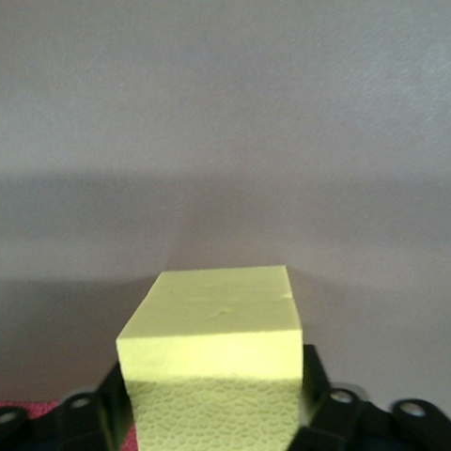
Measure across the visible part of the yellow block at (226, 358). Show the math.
Real size ≈ 5.9 cm
Endpoints: (119, 358), (302, 358)
Size in pixels = 302 - 119 = 183 px
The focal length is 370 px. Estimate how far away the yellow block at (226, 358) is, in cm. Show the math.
Depth = focal length * real size / size in pixels = 370 * 5.9 / 183 = 11.9 cm
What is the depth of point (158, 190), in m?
0.167
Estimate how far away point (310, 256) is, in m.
0.173
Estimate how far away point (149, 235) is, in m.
0.173
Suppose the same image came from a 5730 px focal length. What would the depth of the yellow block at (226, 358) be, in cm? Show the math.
Depth = focal length * real size / size in pixels = 5730 * 5.9 / 183 = 184.7 cm
